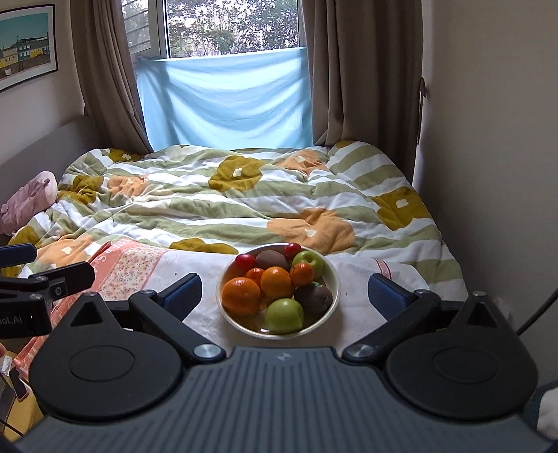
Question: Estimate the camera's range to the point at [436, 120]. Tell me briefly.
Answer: 107.3 centimetres or so.

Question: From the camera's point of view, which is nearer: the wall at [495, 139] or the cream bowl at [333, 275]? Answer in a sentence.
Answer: The cream bowl is closer to the camera.

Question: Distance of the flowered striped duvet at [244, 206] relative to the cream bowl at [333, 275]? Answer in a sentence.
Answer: That's roughly 61.4 centimetres.

